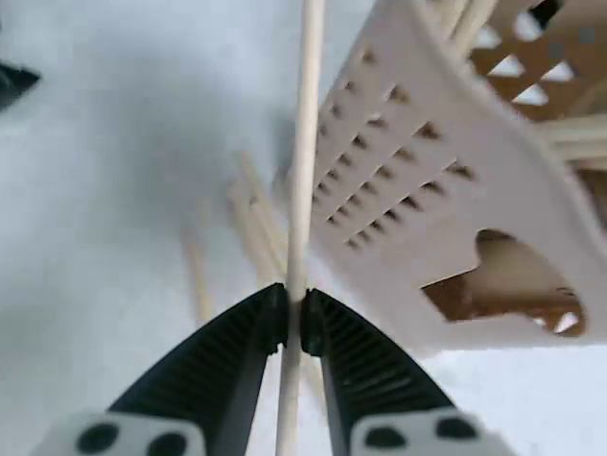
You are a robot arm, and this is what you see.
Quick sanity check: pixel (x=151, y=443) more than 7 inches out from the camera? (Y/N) N
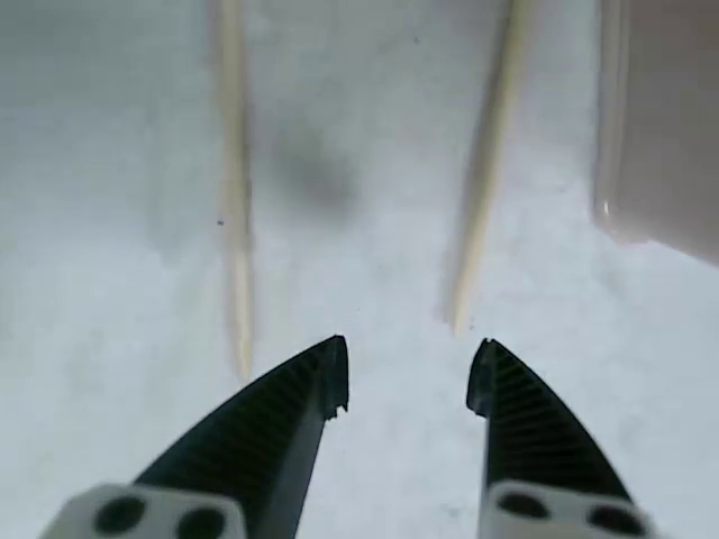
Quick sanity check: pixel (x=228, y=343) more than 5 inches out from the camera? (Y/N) Y
